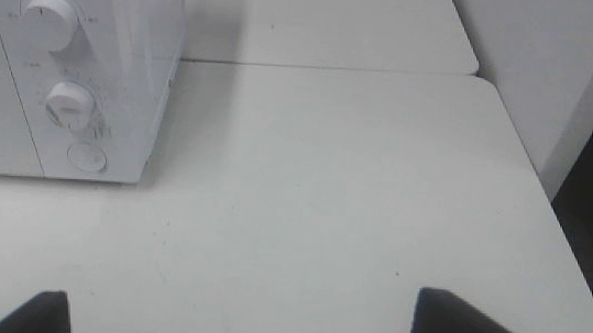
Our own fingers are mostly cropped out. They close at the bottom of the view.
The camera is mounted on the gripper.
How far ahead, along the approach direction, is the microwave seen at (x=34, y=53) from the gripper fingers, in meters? The microwave seen at (x=34, y=53) is 0.345 m ahead.
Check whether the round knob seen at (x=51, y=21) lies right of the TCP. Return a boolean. False
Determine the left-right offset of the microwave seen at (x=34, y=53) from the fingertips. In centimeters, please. 15.5 cm left or so.
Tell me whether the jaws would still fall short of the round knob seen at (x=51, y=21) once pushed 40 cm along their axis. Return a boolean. False
